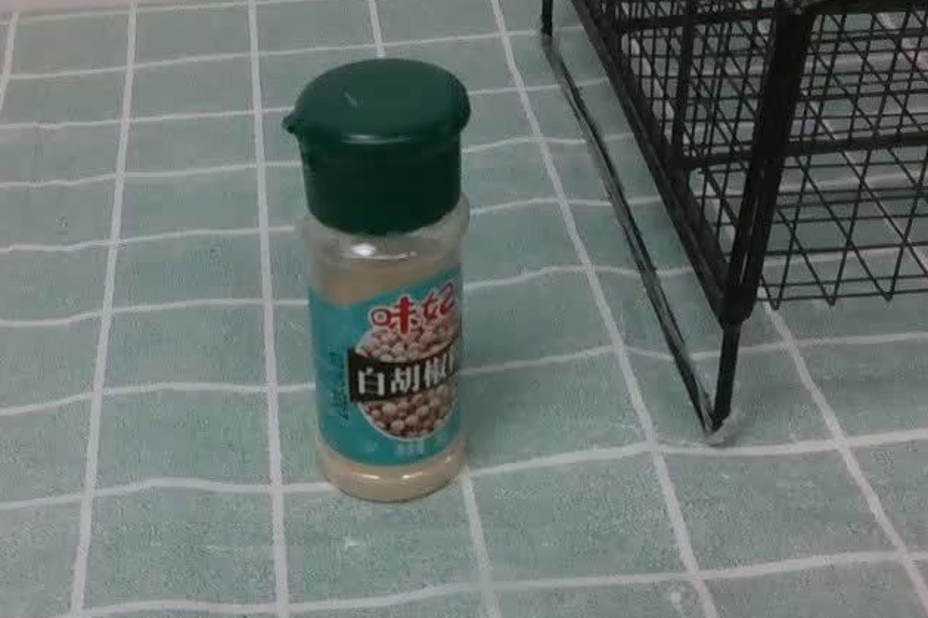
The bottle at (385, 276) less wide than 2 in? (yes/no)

Yes.

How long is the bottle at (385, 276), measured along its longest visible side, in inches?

4.1 in.

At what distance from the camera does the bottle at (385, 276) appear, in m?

0.285 m.

